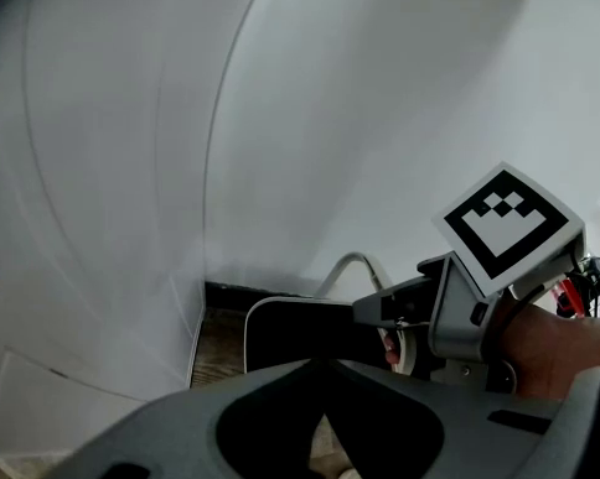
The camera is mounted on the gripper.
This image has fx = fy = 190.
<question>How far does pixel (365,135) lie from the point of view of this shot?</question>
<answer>About 21.8 centimetres.</answer>
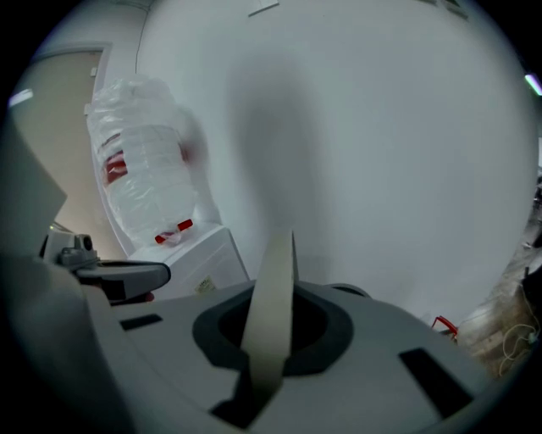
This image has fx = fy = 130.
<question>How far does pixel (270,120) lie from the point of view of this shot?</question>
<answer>About 23.1 centimetres.</answer>
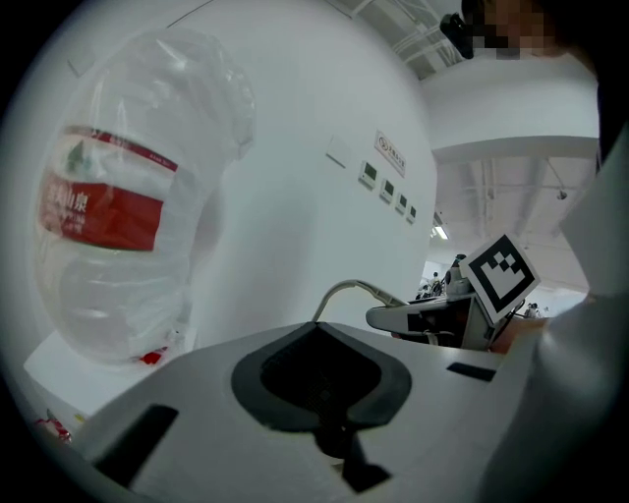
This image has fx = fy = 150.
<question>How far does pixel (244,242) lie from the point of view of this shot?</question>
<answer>About 35.7 centimetres.</answer>
